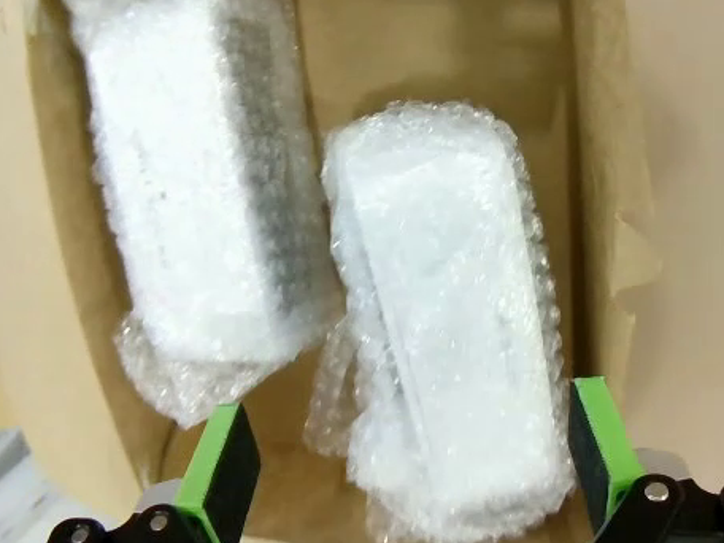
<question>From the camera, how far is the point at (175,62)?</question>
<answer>16.7 cm</answer>
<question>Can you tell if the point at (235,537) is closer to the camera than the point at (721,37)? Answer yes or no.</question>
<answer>Yes</answer>
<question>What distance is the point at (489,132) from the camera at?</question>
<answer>15.9 cm</answer>
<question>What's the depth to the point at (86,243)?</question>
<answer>19.9 cm</answer>
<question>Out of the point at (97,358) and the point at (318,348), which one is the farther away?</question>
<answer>The point at (318,348)</answer>
